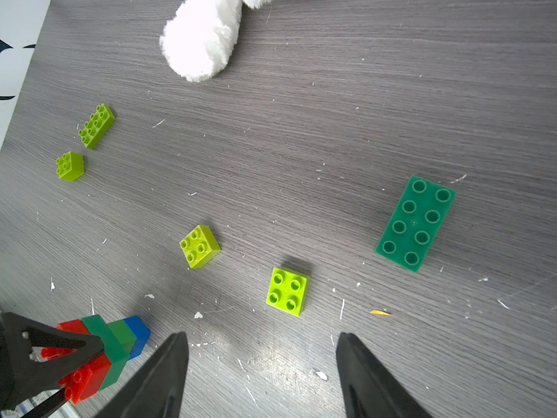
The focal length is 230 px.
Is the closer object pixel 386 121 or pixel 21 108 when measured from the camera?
pixel 386 121

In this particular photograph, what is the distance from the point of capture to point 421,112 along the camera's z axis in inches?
8.39

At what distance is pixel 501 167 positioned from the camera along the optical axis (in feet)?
0.616

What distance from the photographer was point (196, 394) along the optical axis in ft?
0.810

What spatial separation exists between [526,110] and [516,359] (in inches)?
6.65

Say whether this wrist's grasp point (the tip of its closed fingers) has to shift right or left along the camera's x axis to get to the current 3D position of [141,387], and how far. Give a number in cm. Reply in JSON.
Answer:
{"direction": "left", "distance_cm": 3.5}

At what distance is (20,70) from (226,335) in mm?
738

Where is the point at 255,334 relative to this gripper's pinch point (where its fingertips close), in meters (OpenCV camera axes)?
(-0.020, 0.066, 0.140)

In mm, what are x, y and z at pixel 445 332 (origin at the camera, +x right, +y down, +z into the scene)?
(126, 88, 184)

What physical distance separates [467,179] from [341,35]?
0.179m

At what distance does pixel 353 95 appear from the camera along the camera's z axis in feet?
0.775

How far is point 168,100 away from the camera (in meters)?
0.329

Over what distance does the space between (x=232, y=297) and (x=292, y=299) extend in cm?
7.6

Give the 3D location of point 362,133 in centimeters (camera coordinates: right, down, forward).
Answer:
(7.9, -6.7, 22.8)

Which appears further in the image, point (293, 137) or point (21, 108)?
point (21, 108)

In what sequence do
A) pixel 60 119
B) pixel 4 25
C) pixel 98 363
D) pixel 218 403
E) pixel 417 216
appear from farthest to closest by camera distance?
pixel 4 25 > pixel 60 119 > pixel 218 403 > pixel 98 363 > pixel 417 216

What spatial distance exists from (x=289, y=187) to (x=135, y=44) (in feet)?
1.199

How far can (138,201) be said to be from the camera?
1.055ft

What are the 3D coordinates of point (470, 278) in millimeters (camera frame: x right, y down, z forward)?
(144, 49, 183)

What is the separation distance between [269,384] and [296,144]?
22.3 centimetres

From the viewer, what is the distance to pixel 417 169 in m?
0.207

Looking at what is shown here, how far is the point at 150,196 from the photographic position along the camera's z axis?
0.314 m

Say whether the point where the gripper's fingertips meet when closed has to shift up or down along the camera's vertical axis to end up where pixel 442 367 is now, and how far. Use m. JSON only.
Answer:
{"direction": "down", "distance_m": 0.060}

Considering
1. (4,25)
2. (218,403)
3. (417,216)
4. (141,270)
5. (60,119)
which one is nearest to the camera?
(417,216)

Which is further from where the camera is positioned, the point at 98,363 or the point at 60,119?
the point at 60,119

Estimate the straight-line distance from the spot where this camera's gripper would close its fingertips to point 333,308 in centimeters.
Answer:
13.3

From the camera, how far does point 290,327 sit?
0.733 feet
